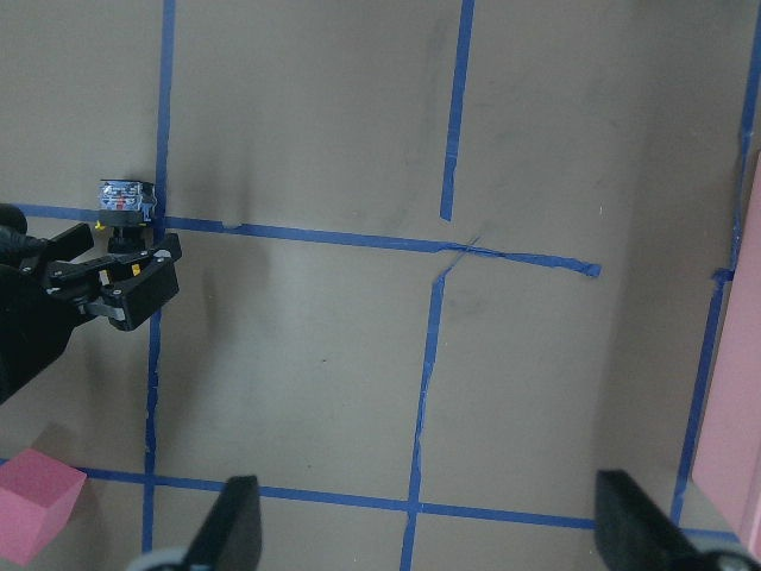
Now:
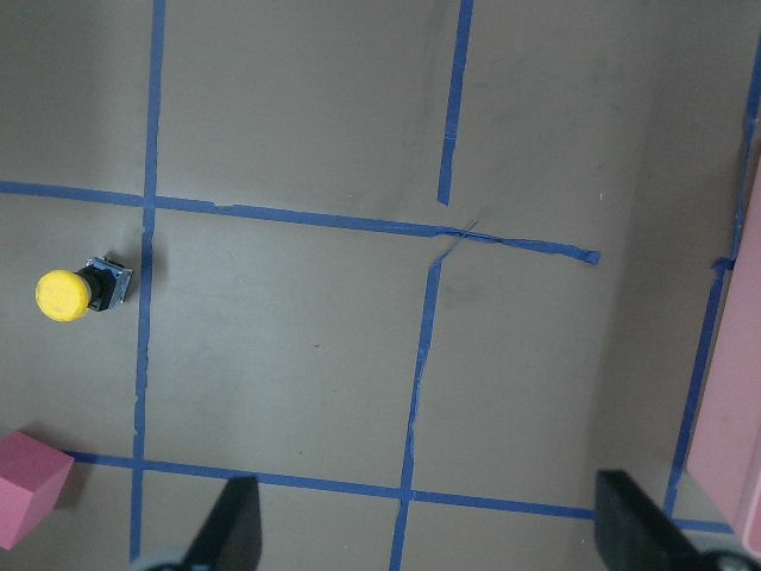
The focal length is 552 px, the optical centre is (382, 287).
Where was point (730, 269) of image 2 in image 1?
[730, 280]
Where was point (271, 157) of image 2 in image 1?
[277, 177]
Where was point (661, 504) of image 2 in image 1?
[667, 514]
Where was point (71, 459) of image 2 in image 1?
[84, 476]
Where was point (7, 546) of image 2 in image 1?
[22, 563]
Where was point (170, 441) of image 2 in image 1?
[181, 457]
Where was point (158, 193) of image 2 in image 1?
[168, 214]
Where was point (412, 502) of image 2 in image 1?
[419, 514]
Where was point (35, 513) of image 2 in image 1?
[48, 529]
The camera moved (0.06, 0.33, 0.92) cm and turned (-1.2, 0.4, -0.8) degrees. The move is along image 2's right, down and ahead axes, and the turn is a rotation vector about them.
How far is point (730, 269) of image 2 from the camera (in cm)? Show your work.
In image 1: (730, 280)
Lens distortion: small
Corrected for the turn = (730, 280) rotated by (1.2, -0.4, 0.8) degrees = (725, 273)
Disparity in x = 725 - 730 = -5 px, too small to triangulate
Depth by eye ≈ 45.7 cm
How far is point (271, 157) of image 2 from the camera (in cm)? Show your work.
In image 1: (277, 177)
Lens distortion: small
Corrected for the turn = (277, 177) rotated by (1.2, -0.4, 0.8) degrees = (274, 163)
Disparity in y = 163 - 157 = 6 px, too small to triangulate
Depth by eye ≈ 45.0 cm
